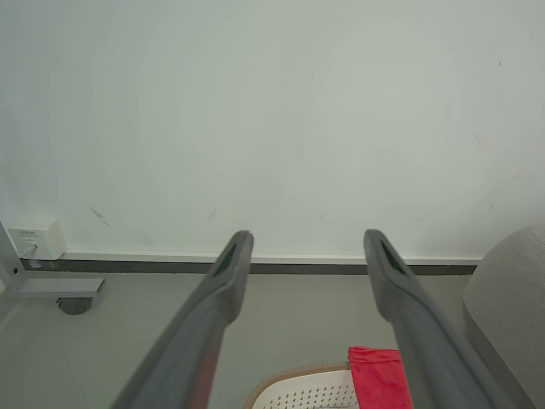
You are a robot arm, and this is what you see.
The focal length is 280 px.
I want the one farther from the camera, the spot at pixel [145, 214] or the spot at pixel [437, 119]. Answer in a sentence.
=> Given the spot at pixel [145, 214] and the spot at pixel [437, 119], the farther one from the lens is the spot at pixel [145, 214].
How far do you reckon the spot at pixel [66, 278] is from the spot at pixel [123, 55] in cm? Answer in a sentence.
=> The distance of the spot at pixel [66, 278] from the spot at pixel [123, 55] is about 55.2 centimetres.
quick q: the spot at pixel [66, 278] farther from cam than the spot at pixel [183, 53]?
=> Yes
